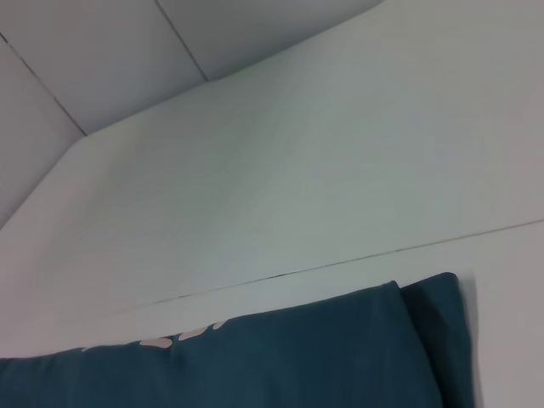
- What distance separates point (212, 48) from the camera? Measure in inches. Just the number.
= 38.3
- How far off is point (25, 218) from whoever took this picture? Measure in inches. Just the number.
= 39.0
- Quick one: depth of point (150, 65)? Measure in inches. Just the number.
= 40.9
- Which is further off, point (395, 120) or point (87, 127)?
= point (87, 127)
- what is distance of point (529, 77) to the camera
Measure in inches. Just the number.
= 19.4
